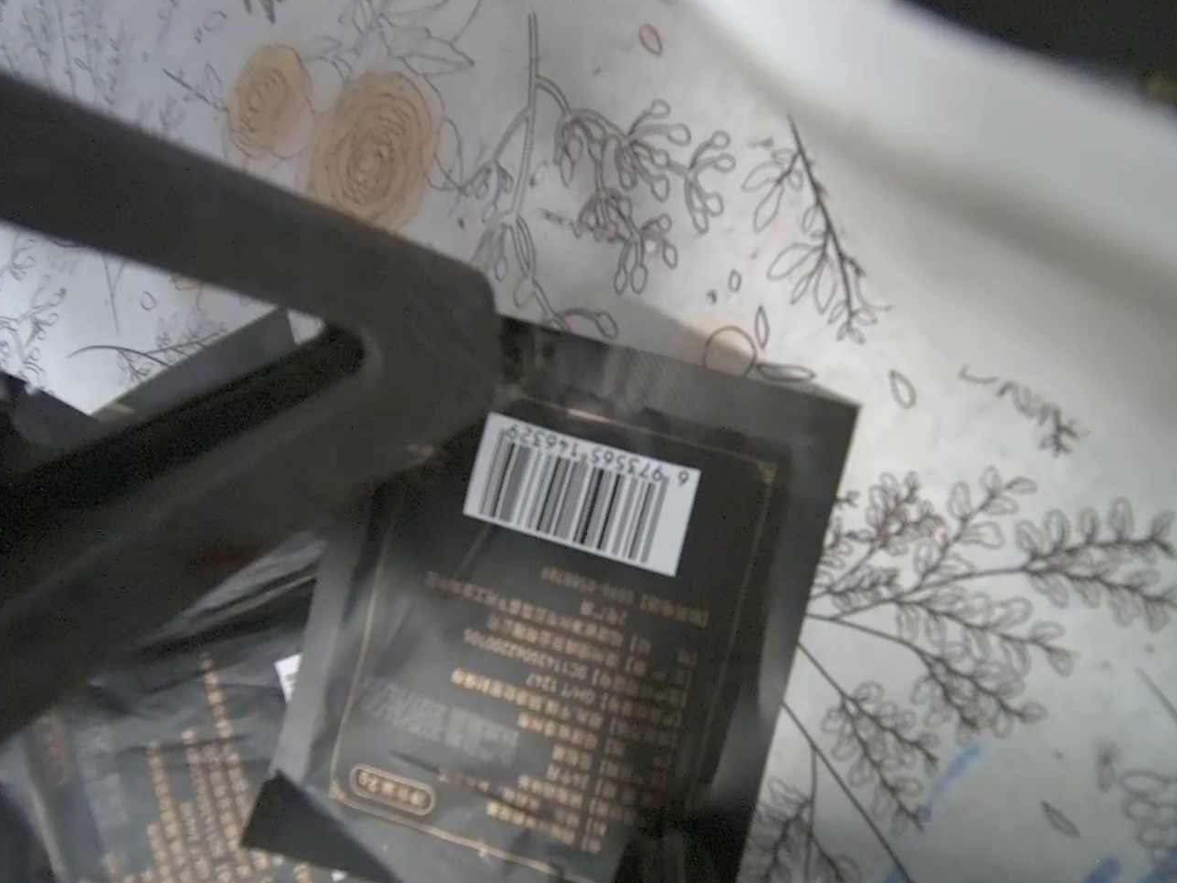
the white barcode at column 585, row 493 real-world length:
3.5 centimetres.
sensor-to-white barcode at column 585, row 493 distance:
9.8 centimetres.
